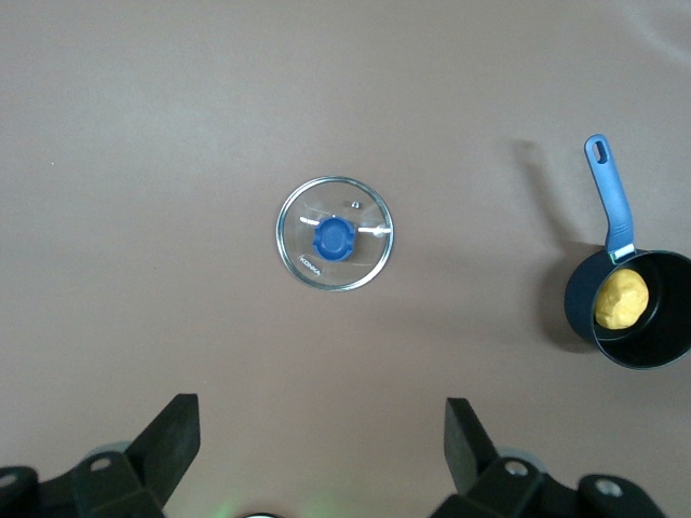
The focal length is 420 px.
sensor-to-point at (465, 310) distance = 25.7 in
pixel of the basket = Not in view
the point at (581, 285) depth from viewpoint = 23.9 in
